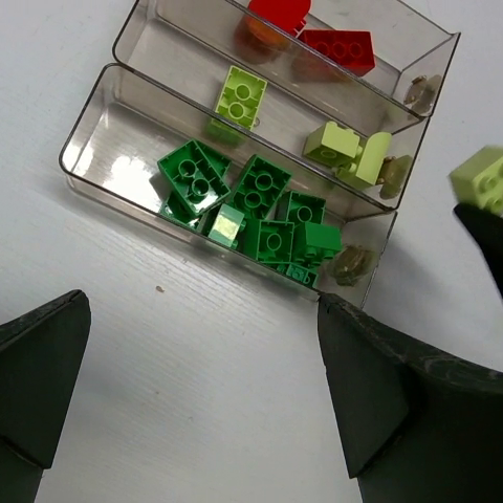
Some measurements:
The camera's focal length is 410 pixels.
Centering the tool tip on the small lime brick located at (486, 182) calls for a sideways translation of 16.1 centimetres to the right.
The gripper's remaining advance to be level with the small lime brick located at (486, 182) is 10.1 centimetres.
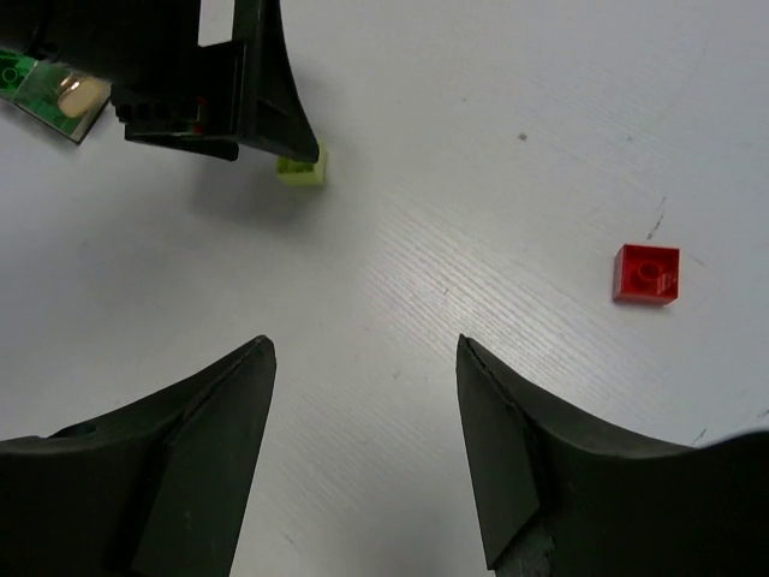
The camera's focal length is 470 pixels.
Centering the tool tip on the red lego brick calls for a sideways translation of 16.7 centimetres to the right.
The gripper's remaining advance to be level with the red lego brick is 11.6 centimetres.
